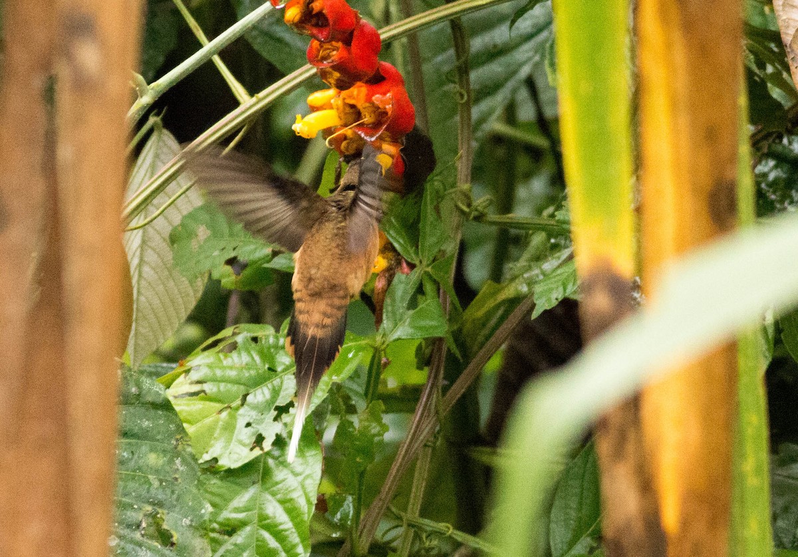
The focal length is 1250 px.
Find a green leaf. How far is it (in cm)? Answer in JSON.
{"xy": [155, 254], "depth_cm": 58.3}
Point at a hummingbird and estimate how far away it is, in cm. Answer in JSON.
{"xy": [312, 244], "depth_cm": 51.1}
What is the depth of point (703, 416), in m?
0.272
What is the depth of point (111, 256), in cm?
26.2
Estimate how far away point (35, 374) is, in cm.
26.2
